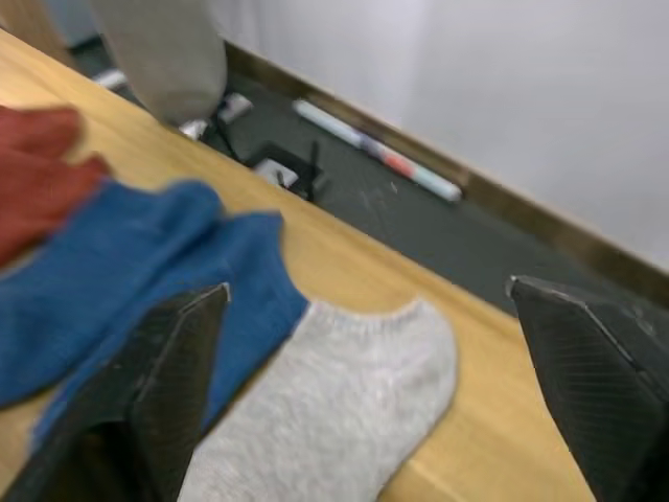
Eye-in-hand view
What's the 3D distance pixel [390, 273] to pixel [182, 195] (cm)?
=> 14 cm
Depth check: is pixel [44, 222] in front of pixel [297, 336] from the camera's point of view? (Y/N)
=> N
Compute the depth of pixel [602, 457] in camera coordinates. In cm, please.
=> 7 cm
Pixel [182, 195] is how far from the camera (cm)?
=> 26 cm
what's the real distance pixel [602, 457] to pixel [305, 316]
In cm, please.
=> 17 cm
Find the distance between pixel [390, 273] and the camera. In cm, please.
=> 24 cm
